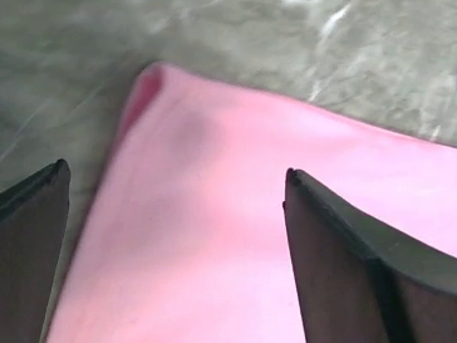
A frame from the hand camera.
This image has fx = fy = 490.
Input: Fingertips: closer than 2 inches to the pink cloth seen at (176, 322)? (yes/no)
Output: no
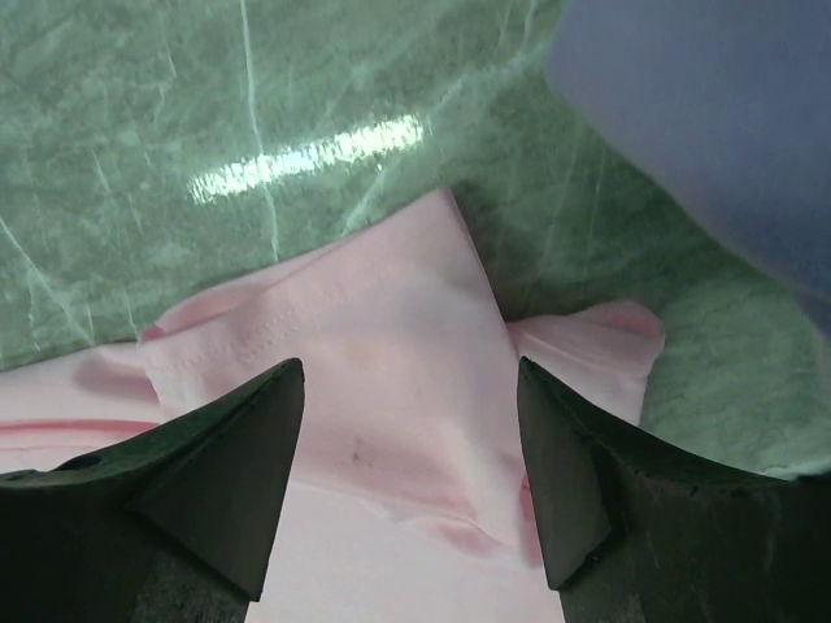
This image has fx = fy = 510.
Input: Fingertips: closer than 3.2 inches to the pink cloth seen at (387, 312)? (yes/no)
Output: yes
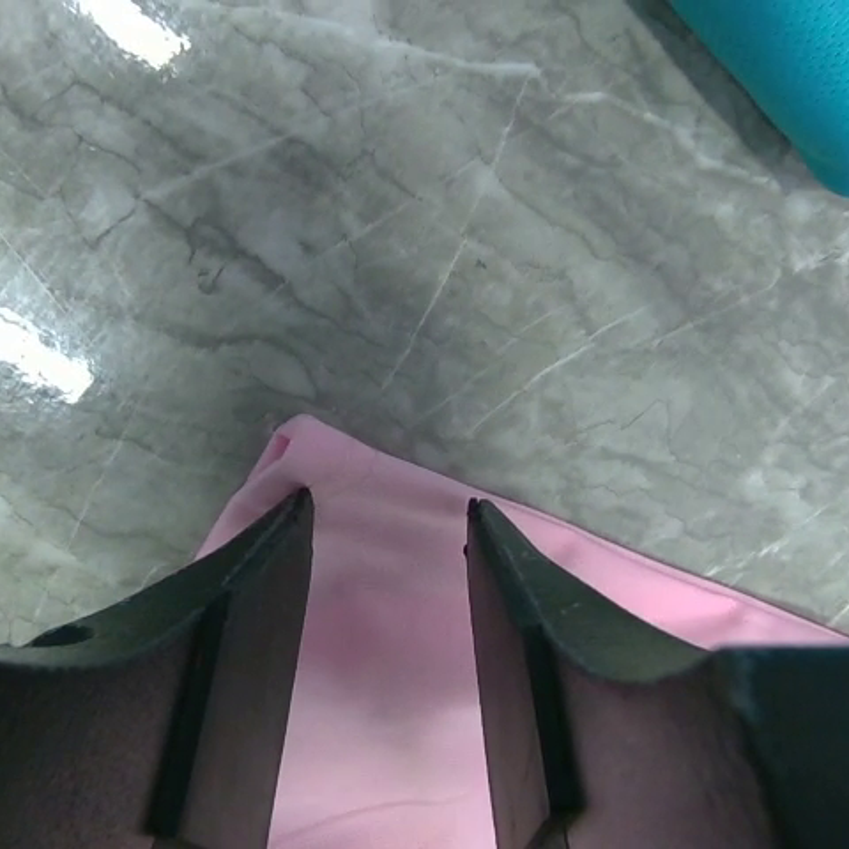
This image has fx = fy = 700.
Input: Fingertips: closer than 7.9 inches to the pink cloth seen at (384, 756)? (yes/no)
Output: yes
